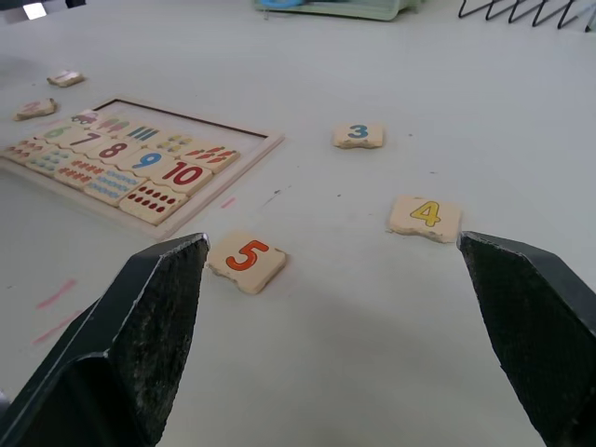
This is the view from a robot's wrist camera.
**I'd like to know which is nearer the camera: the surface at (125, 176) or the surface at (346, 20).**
The surface at (125, 176)

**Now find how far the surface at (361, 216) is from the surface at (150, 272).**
152 millimeters

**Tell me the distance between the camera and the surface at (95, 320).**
60 millimeters

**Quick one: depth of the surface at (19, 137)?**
317 millimeters

